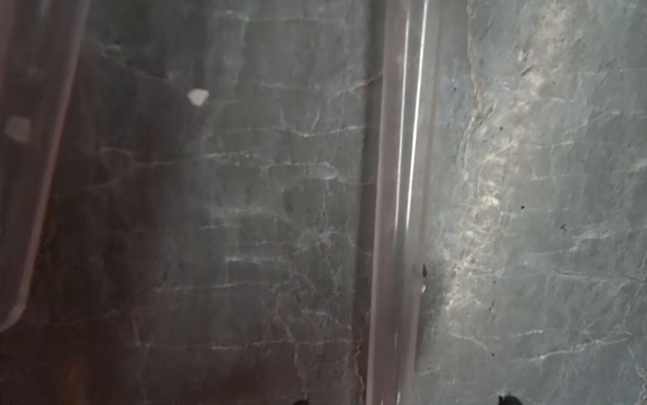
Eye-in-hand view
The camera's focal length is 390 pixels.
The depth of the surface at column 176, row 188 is 118 mm.
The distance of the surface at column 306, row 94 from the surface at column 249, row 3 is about 25 mm.
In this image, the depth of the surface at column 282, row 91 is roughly 111 mm.
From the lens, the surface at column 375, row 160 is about 112 mm away.
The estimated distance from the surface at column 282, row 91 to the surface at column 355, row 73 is 20 mm.
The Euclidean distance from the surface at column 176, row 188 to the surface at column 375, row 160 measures 55 mm.
